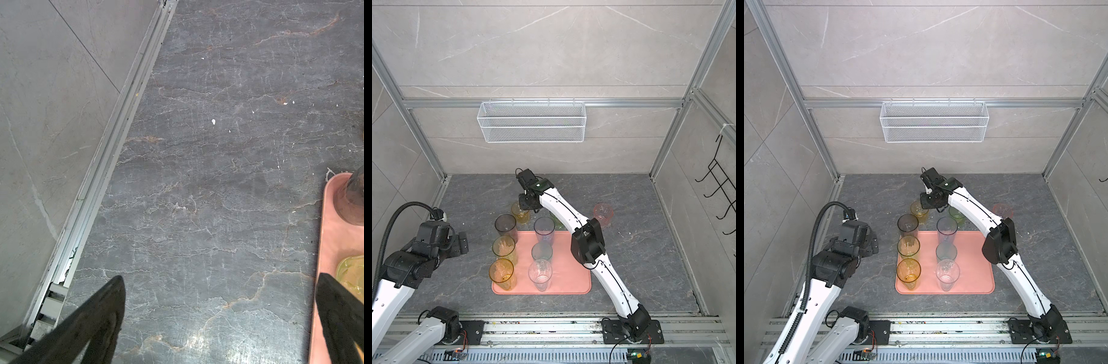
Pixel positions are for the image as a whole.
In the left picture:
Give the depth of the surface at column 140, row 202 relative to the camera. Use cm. 34.9 cm
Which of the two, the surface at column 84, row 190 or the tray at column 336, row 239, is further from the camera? the surface at column 84, row 190
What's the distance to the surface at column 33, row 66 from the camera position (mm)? 316 mm
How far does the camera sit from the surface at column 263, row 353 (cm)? 25.0 cm
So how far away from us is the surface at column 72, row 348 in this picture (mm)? 72 mm
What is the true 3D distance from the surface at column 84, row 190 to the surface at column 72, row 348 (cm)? 39.1 cm
